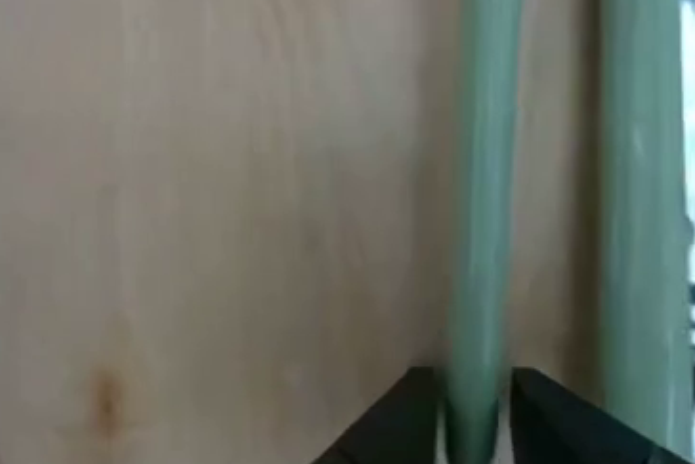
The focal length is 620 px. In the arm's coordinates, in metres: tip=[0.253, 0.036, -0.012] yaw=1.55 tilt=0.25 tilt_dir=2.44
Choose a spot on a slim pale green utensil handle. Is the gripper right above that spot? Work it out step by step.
Slim pale green utensil handle: at (476, 319)
Where the gripper would land: (469, 391)
Gap right in the picture ~ -0.001 m
Gap up in the picture ~ 0.016 m
Picture right, in the arm's axes = (cos(yaw), sin(yaw)) = (cos(1.55), sin(1.55)) = (0.021, 1.000)
Picture up, in the arm's axes = (-sin(yaw), cos(yaw)) = (-1.000, 0.021)
Move = gap right * picture right + gap up * picture up = -0.001 * (0.021, 1.000) + 0.016 * (-1.000, 0.021) = (-0.016, -0.001) m
New position = tip + move = (0.253, 0.036) + (-0.016, -0.001) = (0.237, 0.035) m
Distance to move = sqrt((-0.016)**2 + (-0.001)**2) = 0.016 m
Lined up (within 0.02 m)? 0.016 < 0.02, so yes
